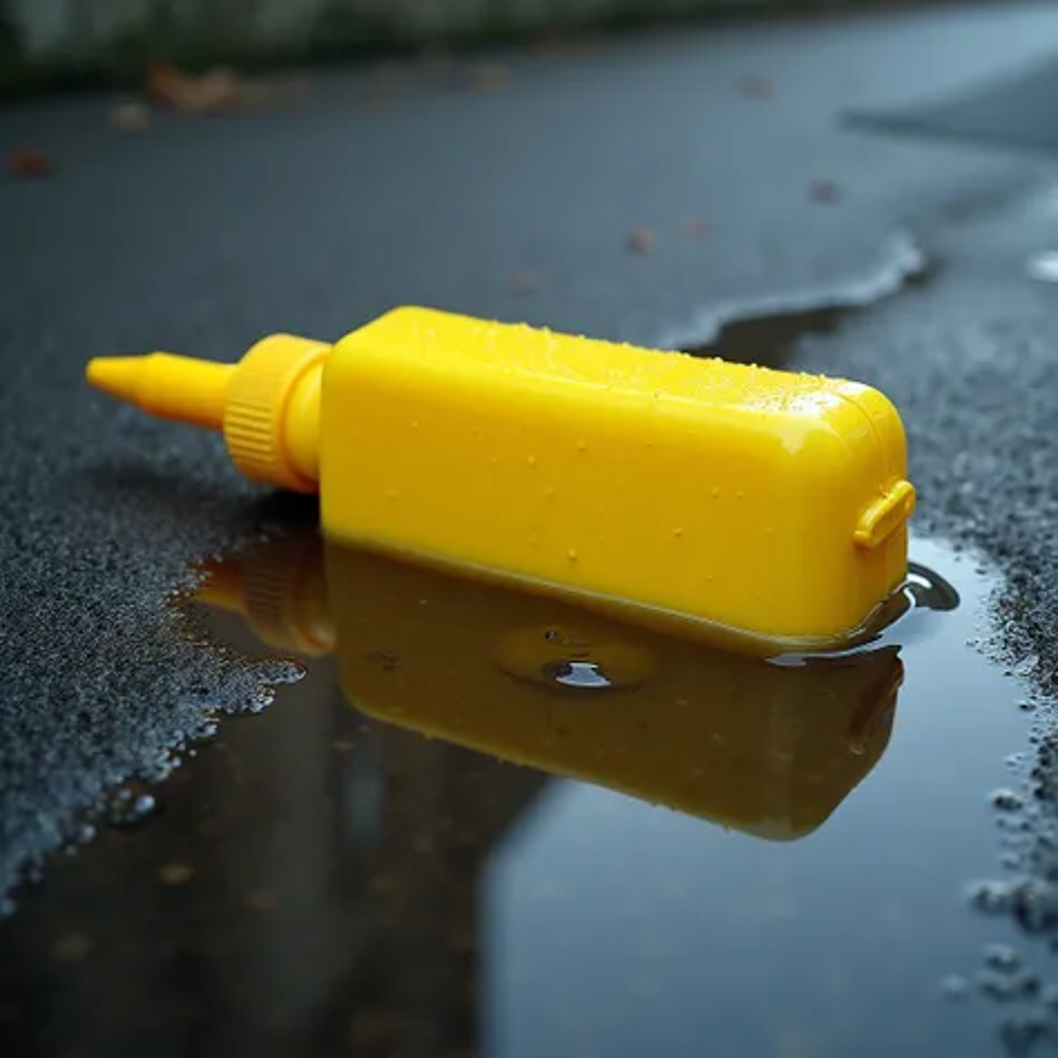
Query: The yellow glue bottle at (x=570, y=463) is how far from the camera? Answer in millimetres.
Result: 480 mm
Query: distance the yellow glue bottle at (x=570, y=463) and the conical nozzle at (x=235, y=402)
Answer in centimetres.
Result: 8 cm
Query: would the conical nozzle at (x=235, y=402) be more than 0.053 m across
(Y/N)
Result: N
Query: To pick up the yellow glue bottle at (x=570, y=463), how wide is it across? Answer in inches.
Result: 2 in
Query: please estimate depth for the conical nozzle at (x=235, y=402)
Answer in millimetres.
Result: 526 mm
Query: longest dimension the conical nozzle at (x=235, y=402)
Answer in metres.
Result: 0.05 m
